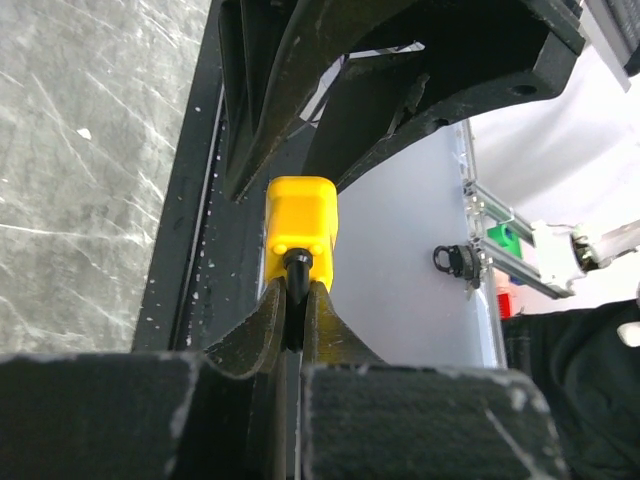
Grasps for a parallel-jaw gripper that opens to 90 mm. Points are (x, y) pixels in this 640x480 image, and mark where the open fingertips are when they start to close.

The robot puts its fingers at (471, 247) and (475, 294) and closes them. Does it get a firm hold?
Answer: No

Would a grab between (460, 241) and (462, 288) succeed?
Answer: Yes

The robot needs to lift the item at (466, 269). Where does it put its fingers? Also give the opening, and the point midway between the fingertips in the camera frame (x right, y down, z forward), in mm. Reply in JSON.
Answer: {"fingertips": [[455, 241], [459, 284]], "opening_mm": 76, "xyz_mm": [229, 32, 645]}

